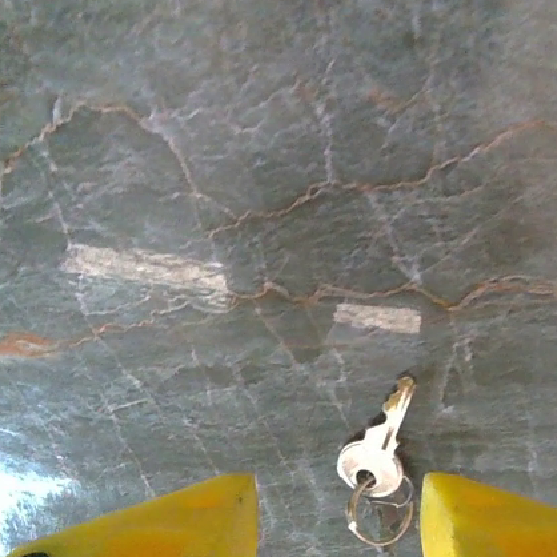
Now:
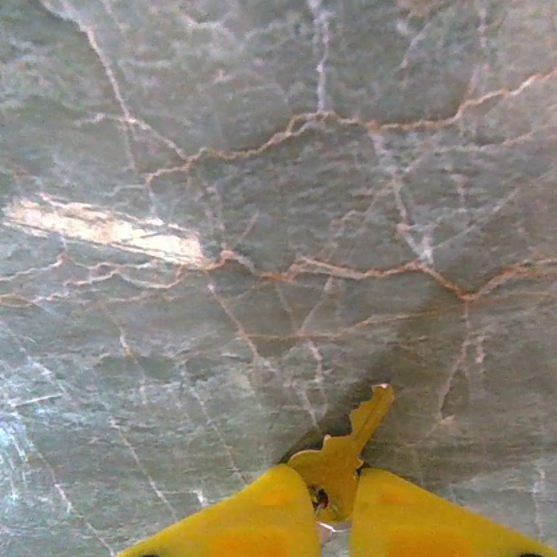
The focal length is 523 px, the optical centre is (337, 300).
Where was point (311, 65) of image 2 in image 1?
[320, 151]
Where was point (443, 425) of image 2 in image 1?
[445, 414]
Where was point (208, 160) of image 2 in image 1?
[252, 219]
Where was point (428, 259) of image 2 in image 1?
[418, 281]
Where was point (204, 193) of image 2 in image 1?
[250, 242]
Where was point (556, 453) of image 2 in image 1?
[542, 435]
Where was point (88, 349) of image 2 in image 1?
[168, 363]
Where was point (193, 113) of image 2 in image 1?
[241, 188]
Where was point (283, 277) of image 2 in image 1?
[310, 300]
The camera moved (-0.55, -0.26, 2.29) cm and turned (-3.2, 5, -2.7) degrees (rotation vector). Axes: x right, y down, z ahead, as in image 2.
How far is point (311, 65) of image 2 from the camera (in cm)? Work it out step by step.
In image 1: (320, 151)
Lens distortion: small
Corrected for the turn = (320, 151) rotated by (3.2, -5, 2.7) degrees = (281, 116)
Parallax in y = 116 − 65 = 51 px
Pixels from centre = 116 − 300 = -184 px
Depth = (focal length × move down − pixels from centre × move ahead) ÷ parallax = (523 × (-0.26) − (-184) × 2.29) ÷ 51 = (-135.98 − (-421.36)) ÷ 51 = 285.38 ÷ 51 = 5.6 cm
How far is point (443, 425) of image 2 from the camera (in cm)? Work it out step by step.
In image 1: (445, 414)
Lens distortion: small
Corrected for the turn = (445, 414) rotated by (3.2, -5, 2.7) degrees = (393, 386)
Parallax in x = 393 − 443 = -50 px
Pixels from centre = 393 − 337 = 56 px
Depth = (focal length × move right − pixels from centre × move ahead) ÷ parallax = (523 × (-0.55) − 56 × 2.29) ÷ (-50) = (-287.65 − 128.24) ÷ (-50) = -415.89 ÷ (-50) = 8.3 cm
